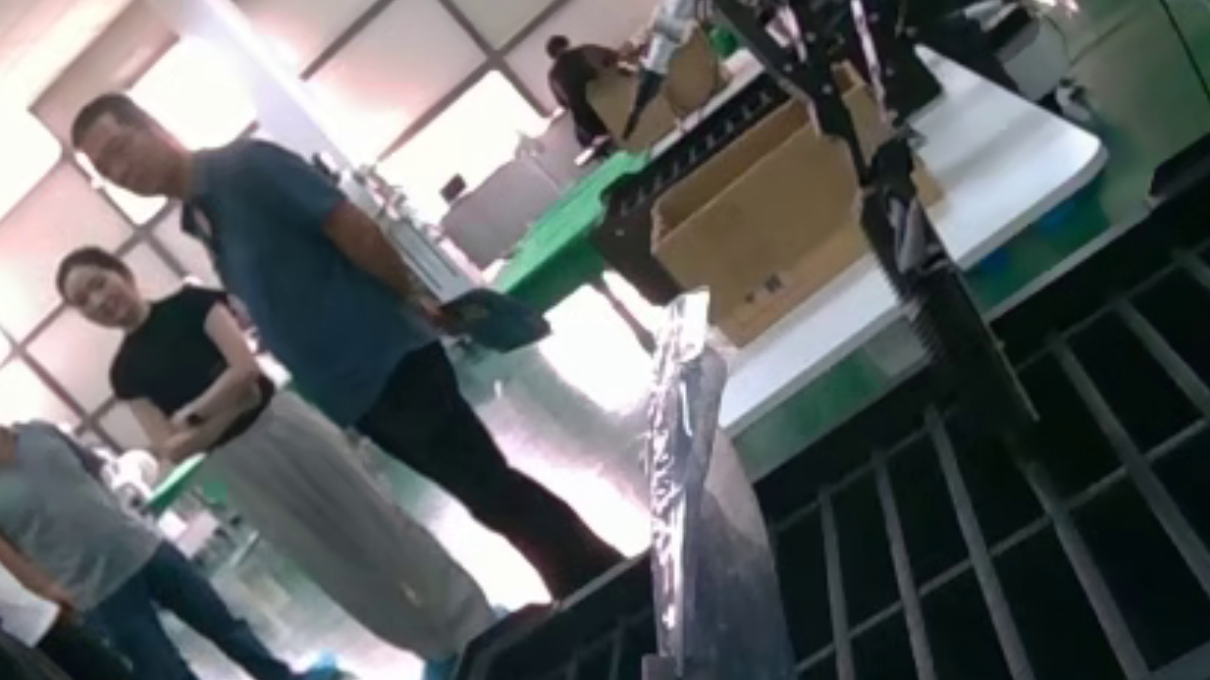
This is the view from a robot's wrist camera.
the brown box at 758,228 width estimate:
0.8 ft.
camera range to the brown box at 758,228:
4.3 ft.
